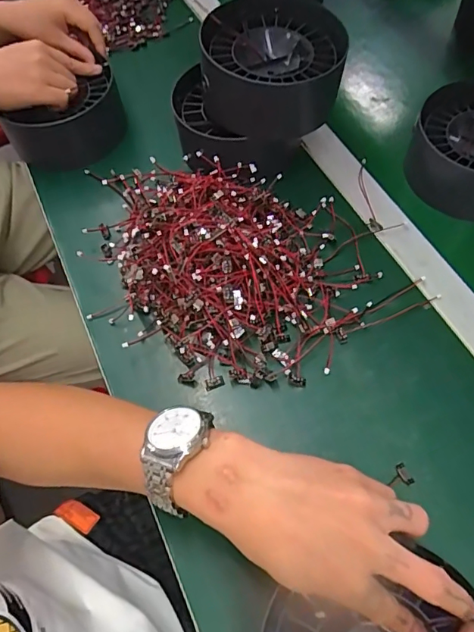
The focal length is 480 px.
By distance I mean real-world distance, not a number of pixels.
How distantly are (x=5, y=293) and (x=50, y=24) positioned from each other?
364mm

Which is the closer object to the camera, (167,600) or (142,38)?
(167,600)

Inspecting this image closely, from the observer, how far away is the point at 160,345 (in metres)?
0.453

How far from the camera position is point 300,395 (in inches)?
16.34

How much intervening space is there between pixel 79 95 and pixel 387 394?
456 mm

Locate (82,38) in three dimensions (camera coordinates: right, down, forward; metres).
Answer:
(-0.190, -0.343, 0.597)

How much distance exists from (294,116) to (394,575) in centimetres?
39.6

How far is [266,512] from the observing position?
10.46 inches

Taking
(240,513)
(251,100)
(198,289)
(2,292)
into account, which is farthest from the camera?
(2,292)

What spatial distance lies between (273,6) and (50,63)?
248 mm

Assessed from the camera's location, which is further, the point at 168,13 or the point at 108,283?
the point at 168,13

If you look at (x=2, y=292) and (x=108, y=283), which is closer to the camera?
(x=108, y=283)

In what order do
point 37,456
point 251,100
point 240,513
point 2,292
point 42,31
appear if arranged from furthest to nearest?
point 2,292 > point 42,31 > point 251,100 > point 37,456 > point 240,513

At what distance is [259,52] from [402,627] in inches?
20.29

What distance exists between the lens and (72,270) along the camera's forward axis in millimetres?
490

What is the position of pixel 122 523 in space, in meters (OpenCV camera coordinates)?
(-0.123, 0.222, 0.518)

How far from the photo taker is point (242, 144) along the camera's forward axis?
48.9cm

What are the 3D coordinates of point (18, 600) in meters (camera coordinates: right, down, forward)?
(-0.139, 0.181, 0.308)

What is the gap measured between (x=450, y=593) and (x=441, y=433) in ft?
0.512

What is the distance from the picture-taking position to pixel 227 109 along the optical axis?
0.492 metres

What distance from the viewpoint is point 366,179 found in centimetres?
53.4

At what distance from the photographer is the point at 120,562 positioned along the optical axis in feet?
1.587

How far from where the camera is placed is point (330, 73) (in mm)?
443
